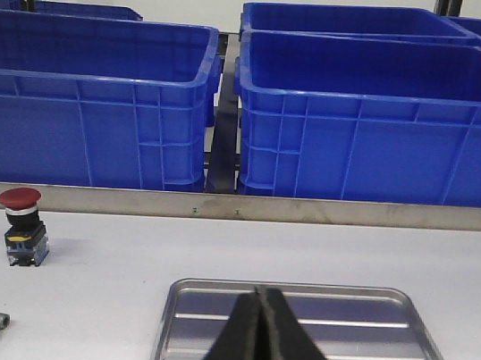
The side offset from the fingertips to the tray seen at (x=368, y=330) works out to 10 cm right.
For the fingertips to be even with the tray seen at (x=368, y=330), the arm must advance 25 cm.
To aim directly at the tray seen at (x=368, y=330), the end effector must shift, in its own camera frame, down.
